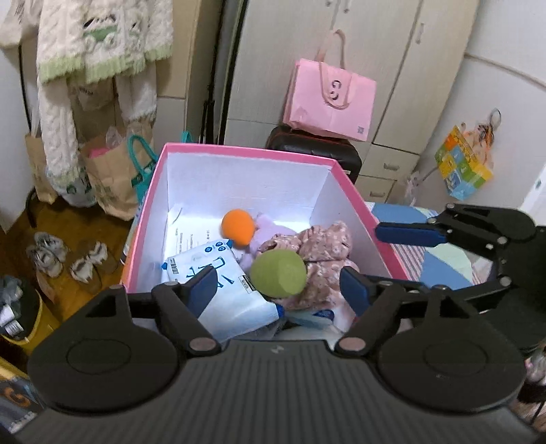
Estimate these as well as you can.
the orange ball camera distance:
0.290 metres
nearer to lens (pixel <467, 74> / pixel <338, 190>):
pixel <338, 190>
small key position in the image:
small key not visible
